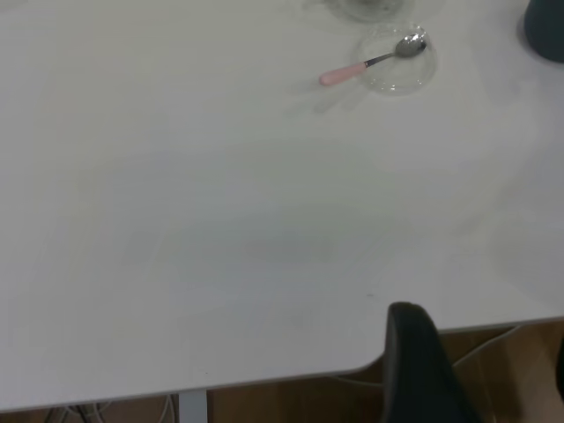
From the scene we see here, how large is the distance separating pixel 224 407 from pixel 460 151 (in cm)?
99.5

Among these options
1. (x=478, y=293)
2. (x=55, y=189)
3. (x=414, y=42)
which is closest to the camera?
(x=478, y=293)

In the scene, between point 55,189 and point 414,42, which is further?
point 414,42

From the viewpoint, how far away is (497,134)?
54.1 centimetres

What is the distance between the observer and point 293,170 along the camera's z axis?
1.739 feet

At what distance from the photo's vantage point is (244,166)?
53.4 centimetres

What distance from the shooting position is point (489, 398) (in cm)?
132.6

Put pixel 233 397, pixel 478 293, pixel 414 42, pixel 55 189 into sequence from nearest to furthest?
pixel 478 293 → pixel 55 189 → pixel 414 42 → pixel 233 397

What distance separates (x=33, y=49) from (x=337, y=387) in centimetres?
102.0

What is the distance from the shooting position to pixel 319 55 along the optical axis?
0.59 meters

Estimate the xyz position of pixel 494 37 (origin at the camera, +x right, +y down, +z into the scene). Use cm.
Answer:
(22.4, -19.6, 59.1)

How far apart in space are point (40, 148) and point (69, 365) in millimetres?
223

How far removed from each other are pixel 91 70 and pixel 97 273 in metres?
0.23

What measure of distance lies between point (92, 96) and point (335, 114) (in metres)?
0.26

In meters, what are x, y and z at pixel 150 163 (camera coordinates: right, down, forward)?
(-0.137, -0.054, 0.537)

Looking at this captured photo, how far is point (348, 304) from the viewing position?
1.553 ft

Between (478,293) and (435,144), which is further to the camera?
(435,144)

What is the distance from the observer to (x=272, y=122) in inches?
21.80

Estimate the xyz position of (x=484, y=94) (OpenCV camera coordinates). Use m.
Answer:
(0.202, -0.127, 0.561)

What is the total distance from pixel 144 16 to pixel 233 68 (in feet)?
0.42

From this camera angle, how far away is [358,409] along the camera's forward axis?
1.30 m

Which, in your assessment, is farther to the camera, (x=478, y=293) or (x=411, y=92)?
(x=411, y=92)

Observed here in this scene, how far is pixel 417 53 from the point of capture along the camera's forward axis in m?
0.58
